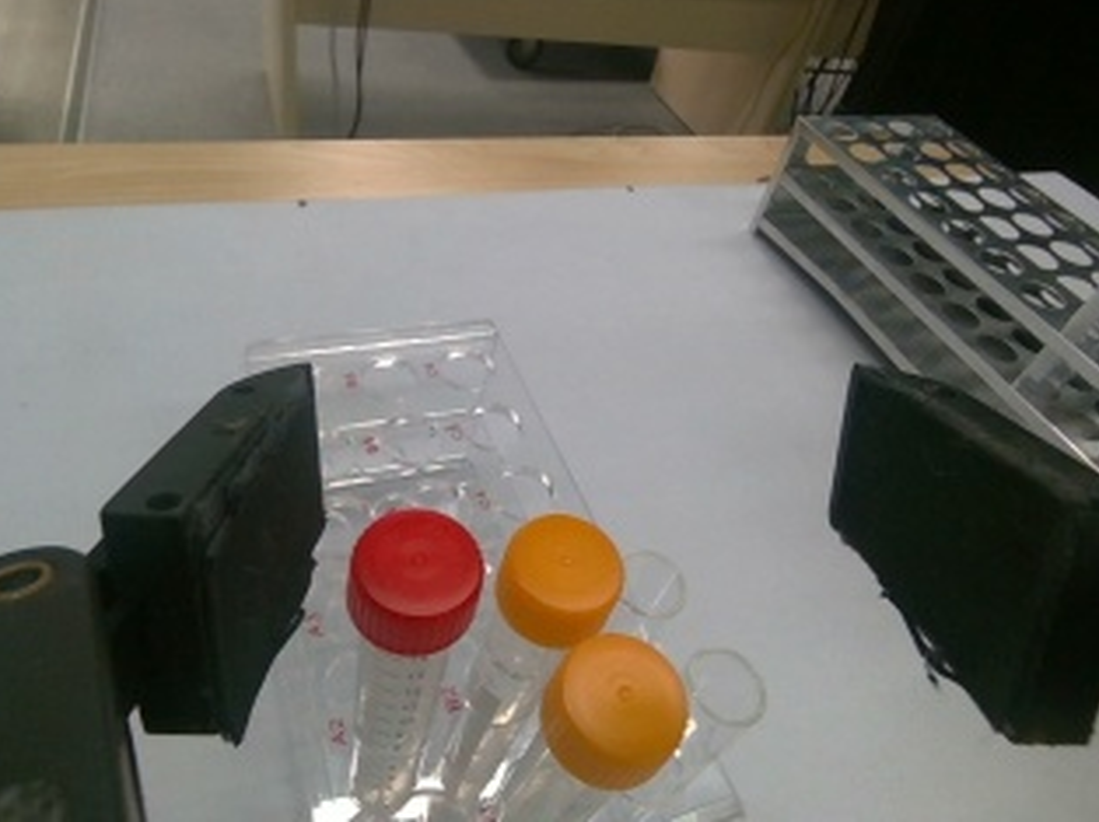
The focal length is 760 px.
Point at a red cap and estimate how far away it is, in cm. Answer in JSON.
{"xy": [414, 582], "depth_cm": 11.4}
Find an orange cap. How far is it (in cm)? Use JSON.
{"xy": [558, 582], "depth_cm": 12.5}
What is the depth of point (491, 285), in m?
0.379
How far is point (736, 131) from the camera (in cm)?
191.2
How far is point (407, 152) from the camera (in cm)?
49.4
